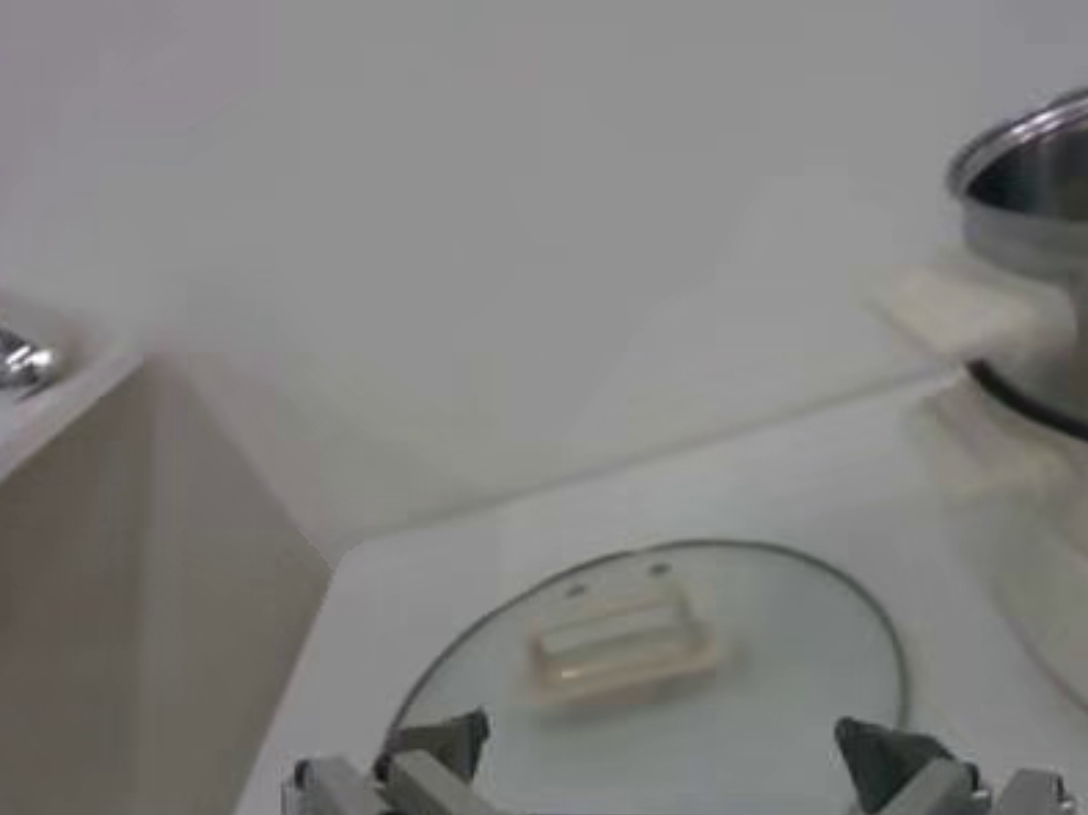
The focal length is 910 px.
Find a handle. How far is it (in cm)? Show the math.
Location: (973, 312)
Edge pixels: (882, 309), (1072, 309)
Size in the image = 1072 - 882 = 190 px
Actual size: about 6.7 cm
Depth = focal length * actual size / size in the image = 910 * 6.7 / 190 = 32.1 cm
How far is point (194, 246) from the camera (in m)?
0.625
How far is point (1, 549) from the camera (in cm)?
73.0
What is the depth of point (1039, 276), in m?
0.295
